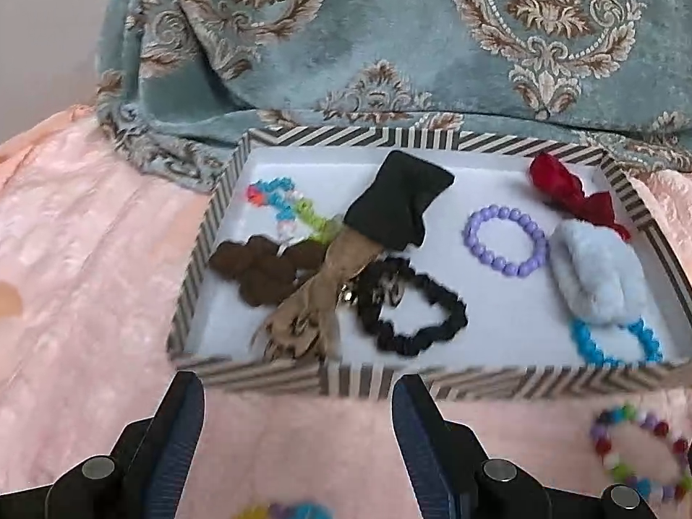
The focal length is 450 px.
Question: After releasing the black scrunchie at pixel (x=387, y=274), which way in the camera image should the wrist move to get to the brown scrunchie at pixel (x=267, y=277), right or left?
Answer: left

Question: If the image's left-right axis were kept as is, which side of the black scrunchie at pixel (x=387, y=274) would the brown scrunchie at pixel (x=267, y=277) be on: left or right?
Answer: left

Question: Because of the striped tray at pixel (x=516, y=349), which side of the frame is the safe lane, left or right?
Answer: left

